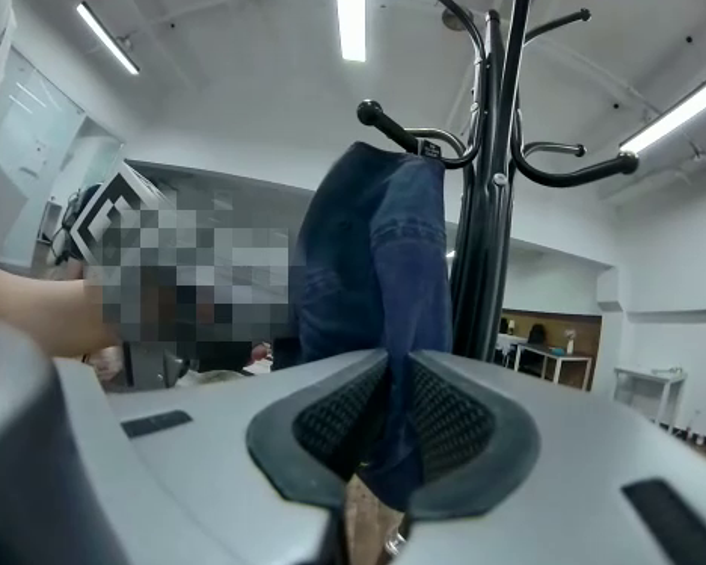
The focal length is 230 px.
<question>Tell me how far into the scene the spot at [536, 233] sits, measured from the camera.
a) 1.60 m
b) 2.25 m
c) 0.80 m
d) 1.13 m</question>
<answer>b</answer>
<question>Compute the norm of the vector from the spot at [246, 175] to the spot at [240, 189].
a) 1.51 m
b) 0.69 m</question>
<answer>a</answer>
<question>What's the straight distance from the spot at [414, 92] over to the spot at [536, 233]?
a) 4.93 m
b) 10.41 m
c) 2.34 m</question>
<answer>c</answer>
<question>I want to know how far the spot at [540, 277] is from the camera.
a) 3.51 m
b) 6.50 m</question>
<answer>a</answer>
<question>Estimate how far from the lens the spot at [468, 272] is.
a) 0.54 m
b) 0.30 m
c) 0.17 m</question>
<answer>c</answer>
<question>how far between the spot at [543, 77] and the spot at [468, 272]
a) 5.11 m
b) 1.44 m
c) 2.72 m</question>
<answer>c</answer>
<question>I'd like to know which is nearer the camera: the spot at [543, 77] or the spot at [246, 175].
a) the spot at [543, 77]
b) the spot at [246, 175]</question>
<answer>a</answer>
